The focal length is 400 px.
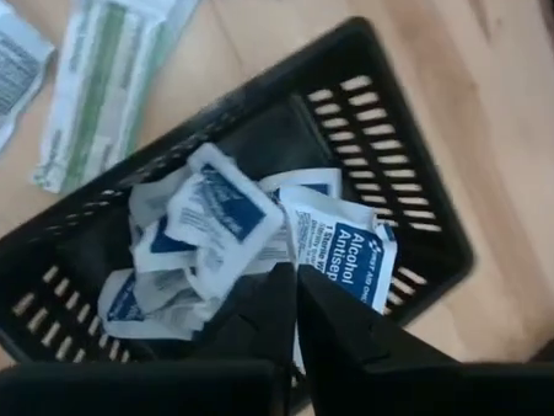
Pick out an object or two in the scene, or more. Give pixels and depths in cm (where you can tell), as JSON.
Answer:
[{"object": "blue-and-white packet", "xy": [344, 252], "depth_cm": 17.1}, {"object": "green-white strip", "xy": [103, 74], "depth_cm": 15.6}, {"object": "black mesh tray", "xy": [0, 296]}]

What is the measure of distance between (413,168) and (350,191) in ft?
0.139

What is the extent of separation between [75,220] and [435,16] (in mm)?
193

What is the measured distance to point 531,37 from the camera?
0.726ft

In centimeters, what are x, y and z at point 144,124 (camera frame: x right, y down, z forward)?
(-5.6, -3.5, 16.6)

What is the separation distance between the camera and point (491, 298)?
229 mm

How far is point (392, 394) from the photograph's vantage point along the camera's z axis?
0.049 m

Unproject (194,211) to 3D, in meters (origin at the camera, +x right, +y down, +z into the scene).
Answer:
(-0.031, 0.001, 0.148)

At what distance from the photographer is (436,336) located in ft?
0.722

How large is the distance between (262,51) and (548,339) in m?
0.237

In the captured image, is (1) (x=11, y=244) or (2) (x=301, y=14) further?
(2) (x=301, y=14)

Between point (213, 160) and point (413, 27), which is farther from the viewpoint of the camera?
point (413, 27)

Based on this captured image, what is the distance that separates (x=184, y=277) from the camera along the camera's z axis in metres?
0.153

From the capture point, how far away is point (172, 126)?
169 millimetres

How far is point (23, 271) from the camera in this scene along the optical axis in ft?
0.439

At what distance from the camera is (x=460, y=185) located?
216 millimetres

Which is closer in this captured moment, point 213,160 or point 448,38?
point 213,160

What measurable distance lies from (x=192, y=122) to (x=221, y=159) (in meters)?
0.033
